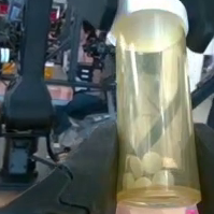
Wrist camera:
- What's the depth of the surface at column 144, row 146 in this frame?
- 9 cm.
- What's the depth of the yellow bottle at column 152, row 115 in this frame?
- 10 cm.
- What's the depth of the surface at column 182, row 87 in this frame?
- 10 cm.
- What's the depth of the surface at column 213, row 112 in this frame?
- 64 cm.
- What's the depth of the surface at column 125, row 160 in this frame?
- 9 cm.
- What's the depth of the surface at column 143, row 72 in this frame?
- 10 cm.
